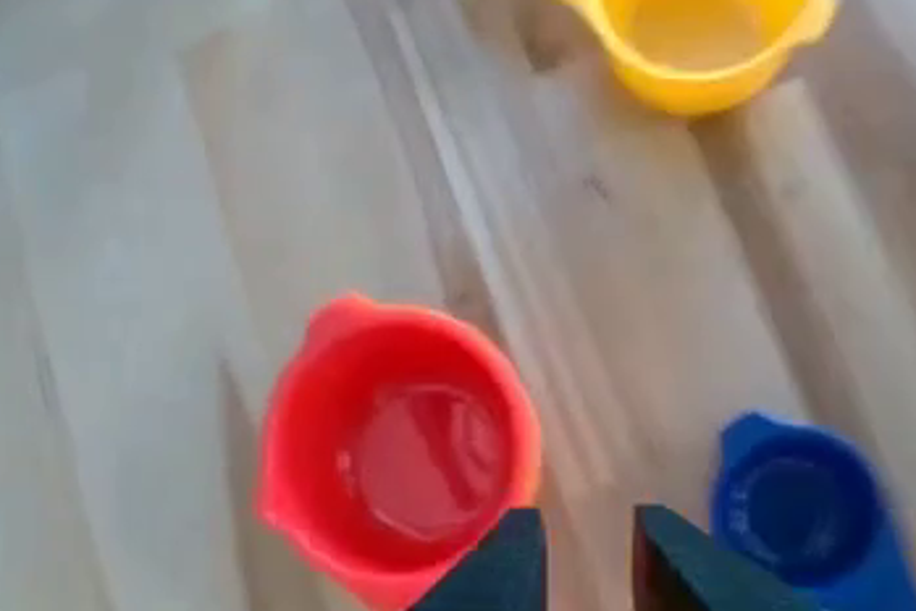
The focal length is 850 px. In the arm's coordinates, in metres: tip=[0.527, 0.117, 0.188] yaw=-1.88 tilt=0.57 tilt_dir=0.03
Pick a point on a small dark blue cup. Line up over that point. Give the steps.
Small dark blue cup: pixel (801, 504)
Where the gripper would land: (662, 543)
Offset right in the image ≈ 0.046 m
Offset up in the image ≈ 0.011 m
Image right, in the arm's axes = (cos(yaw), sin(yaw)) = (cos(-1.88), sin(-1.88)) = (-0.304, -0.953)
Image up, in the arm's axes = (-sin(yaw), cos(yaw)) = (0.953, -0.304)
Move = offset right · image right + offset up · image up = 0.046 · (-0.304, -0.953) + 0.011 · (0.953, -0.304) = (-0.004, -0.047) m
New position = tip + move = (0.527, 0.117) + (-0.004, -0.047) = (0.523, 0.070) m
Length of the move = √((-0.004)² + (-0.047)²) = 0.047 m
Lined up before the move (within 0.02 m)? 0.047 ≥ 0.02, so no
